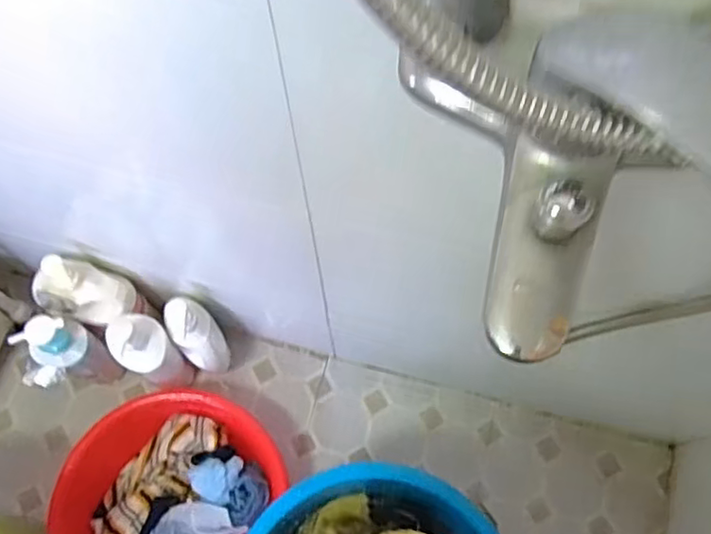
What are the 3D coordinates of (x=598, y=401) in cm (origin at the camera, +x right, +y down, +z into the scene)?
(39.8, 22.1, 104.2)

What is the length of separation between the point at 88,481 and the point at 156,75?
605 mm

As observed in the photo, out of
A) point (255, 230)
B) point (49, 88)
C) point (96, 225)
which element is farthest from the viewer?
point (255, 230)

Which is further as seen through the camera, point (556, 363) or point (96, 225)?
point (556, 363)

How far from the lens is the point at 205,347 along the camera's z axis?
920mm

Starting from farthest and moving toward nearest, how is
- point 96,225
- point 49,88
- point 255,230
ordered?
1. point 255,230
2. point 96,225
3. point 49,88

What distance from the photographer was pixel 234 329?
1.086 meters

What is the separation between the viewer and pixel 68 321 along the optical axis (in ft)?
3.004

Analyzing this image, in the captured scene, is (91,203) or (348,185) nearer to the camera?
(91,203)

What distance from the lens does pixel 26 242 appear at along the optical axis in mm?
935

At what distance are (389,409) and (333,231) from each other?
1.034 ft

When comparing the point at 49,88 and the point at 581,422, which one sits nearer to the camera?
the point at 49,88

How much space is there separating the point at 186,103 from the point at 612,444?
856 millimetres

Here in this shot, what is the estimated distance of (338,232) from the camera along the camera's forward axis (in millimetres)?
1074

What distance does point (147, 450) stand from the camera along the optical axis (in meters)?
1.007

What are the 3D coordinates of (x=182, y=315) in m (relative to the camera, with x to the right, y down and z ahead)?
(-0.238, 0.067, 0.870)

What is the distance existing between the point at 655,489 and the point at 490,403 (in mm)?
285

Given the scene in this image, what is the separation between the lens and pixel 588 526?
100.4 centimetres

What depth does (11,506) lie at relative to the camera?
1029 millimetres

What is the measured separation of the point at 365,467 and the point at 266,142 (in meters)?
0.519

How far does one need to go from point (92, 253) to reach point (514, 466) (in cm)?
74.6

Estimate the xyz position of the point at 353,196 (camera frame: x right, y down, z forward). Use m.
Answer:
(-0.004, -0.118, 1.065)

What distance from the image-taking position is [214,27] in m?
0.915
